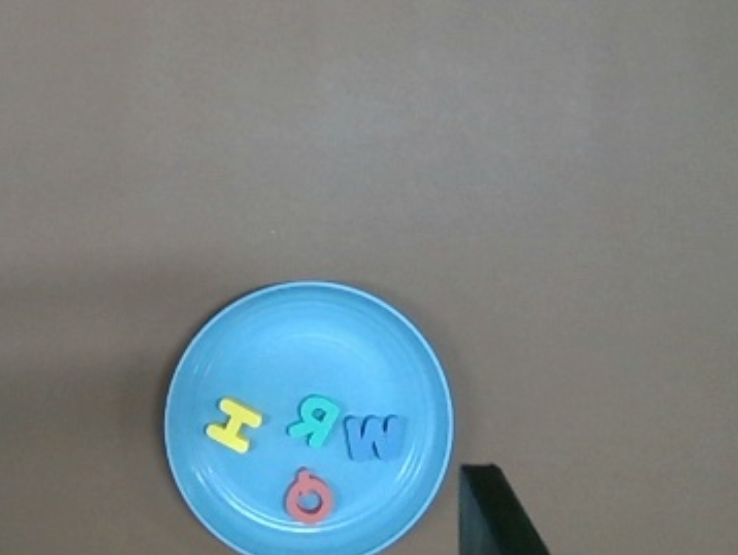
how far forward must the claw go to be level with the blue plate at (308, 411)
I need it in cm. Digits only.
38.2
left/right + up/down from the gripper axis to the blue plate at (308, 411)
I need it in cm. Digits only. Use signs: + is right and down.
(3.5, 14.3)
